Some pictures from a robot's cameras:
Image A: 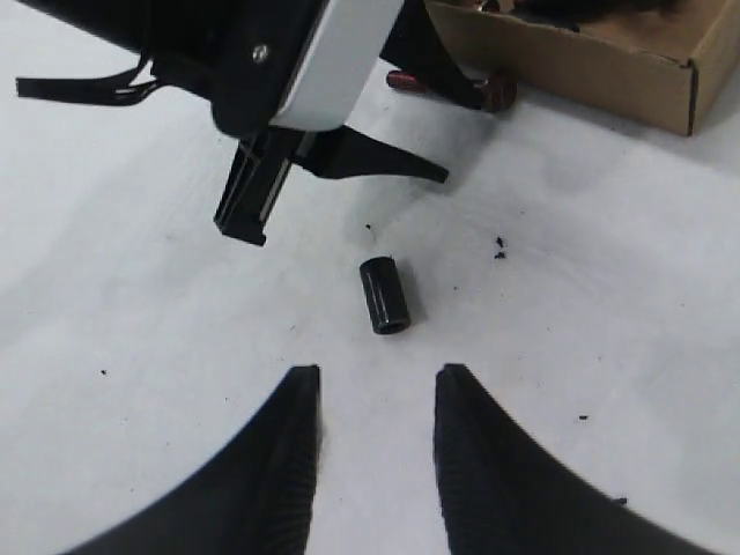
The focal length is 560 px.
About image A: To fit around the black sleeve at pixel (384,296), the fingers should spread 0.7 inches.
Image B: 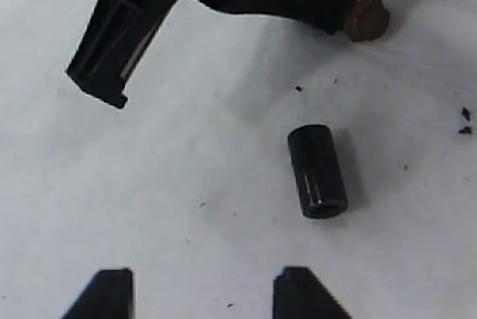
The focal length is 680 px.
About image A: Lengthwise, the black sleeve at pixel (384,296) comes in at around 1.5 inches.
